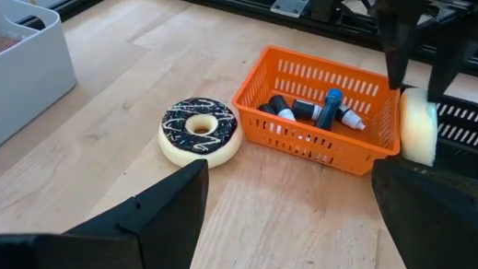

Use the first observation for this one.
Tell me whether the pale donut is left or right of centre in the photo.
Right.
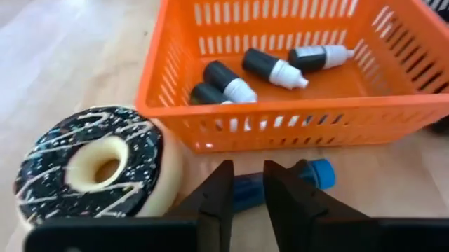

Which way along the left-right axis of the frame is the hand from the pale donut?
Right.
